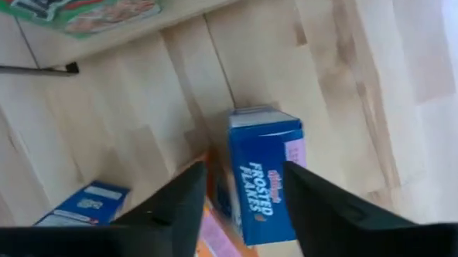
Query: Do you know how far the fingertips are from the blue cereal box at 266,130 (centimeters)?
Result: 3.4 centimeters.
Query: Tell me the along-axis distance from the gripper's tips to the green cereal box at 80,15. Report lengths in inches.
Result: 2.9 inches.
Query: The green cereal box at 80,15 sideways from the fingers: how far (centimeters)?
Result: Left 10.1 centimeters.
